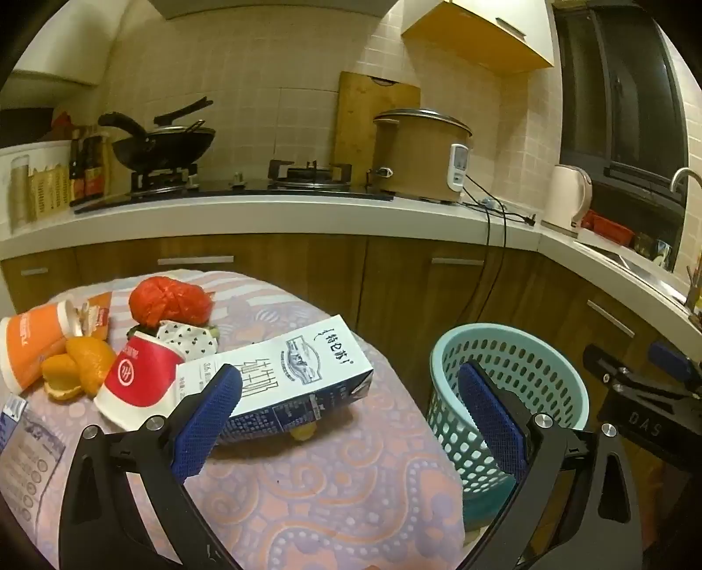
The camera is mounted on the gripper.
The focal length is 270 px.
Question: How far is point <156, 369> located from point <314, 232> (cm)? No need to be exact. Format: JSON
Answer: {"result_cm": 32}

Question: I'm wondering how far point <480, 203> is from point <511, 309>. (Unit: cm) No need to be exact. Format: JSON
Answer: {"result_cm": 41}

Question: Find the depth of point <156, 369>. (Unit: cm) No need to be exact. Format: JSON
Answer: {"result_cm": 15}

